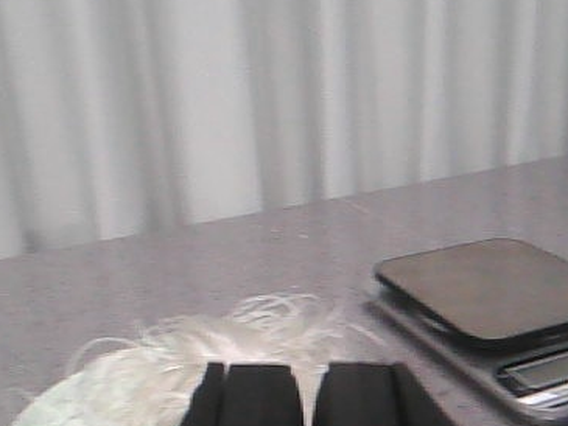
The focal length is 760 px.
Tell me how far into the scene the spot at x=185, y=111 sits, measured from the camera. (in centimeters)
78.4 cm

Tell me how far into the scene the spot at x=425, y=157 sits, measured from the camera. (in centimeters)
91.2 cm

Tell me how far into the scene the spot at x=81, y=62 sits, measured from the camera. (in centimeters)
70.8 cm

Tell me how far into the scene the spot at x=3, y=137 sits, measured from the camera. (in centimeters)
71.6 cm

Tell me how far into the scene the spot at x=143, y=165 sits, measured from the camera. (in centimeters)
78.6 cm

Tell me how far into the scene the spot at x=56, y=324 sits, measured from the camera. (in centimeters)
57.4 cm

